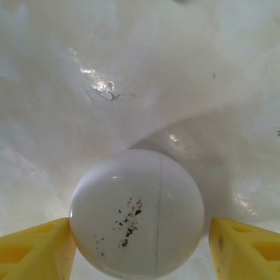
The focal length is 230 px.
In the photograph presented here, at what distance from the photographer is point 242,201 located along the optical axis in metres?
0.098

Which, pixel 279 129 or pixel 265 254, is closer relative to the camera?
pixel 265 254

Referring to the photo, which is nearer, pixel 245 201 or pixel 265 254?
pixel 265 254

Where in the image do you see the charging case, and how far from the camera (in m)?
(137,204), 0.079 m

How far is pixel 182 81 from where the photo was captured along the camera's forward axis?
0.091m

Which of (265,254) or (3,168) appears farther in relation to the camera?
(3,168)

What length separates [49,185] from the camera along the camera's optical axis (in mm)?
96

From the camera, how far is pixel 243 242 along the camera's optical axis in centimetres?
6.8

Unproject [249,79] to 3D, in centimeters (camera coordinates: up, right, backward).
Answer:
(2.4, 4.4, -9.1)

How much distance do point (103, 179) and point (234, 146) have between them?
5.5cm

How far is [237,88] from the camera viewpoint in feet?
0.300

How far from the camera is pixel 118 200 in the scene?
3.10 inches

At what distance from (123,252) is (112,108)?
0.176ft

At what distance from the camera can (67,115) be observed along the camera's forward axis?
0.092 metres

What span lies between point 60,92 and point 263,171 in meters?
0.090

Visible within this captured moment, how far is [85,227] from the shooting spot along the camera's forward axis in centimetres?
8.0

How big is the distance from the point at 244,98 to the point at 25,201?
0.101m

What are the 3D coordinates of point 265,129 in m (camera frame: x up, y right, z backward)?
(0.004, 0.052, -0.094)
